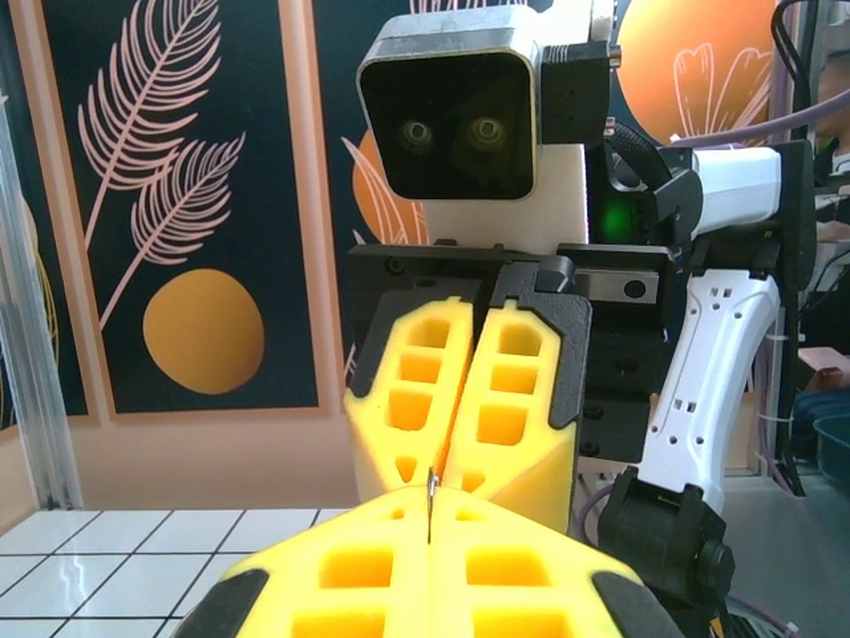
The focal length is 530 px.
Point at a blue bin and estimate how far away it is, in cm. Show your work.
Location: (833, 428)
Endpoints: (832, 418), (832, 480)
Size in the image = 480 − 418 = 62 px
Actual size ≈ 8.2 cm
Distance from the camera = focal length × actual size ÷ size in the image = 530 × 8.2 ÷ 62 = 70.1 cm
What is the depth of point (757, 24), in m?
0.630
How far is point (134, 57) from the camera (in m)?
0.677
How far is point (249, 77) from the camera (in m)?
0.670
